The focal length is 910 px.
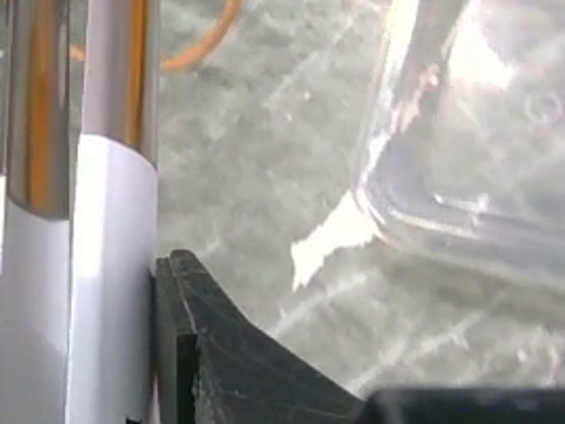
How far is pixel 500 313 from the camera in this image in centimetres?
30.0

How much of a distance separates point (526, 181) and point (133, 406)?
0.677 ft

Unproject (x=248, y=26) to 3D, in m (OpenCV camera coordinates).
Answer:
(-0.013, -0.068, 0.334)

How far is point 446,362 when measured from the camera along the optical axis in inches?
11.81

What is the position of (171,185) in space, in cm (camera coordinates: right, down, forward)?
(-4.1, -1.0, 32.7)

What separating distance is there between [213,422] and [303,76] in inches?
10.12

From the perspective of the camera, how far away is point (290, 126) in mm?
324

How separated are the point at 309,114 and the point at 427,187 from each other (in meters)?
0.047

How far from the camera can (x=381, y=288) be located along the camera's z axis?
0.308 m

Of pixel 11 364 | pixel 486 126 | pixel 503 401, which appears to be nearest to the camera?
pixel 503 401

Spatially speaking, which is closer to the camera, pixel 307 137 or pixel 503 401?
pixel 503 401

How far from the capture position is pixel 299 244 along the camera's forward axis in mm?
315

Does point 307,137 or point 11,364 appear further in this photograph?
point 307,137

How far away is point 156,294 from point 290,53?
0.207m

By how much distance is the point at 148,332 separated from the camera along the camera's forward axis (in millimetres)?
133

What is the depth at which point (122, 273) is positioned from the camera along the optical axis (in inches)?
5.16

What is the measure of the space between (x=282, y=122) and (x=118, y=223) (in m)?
0.196

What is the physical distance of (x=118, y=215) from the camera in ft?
0.435

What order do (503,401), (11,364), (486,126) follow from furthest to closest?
(486,126), (11,364), (503,401)

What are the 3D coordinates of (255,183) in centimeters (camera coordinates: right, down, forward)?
(-1.1, -1.0, 32.2)

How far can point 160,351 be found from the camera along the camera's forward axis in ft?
0.421

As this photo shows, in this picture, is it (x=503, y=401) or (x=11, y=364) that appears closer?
(x=503, y=401)

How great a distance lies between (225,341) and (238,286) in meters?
0.216
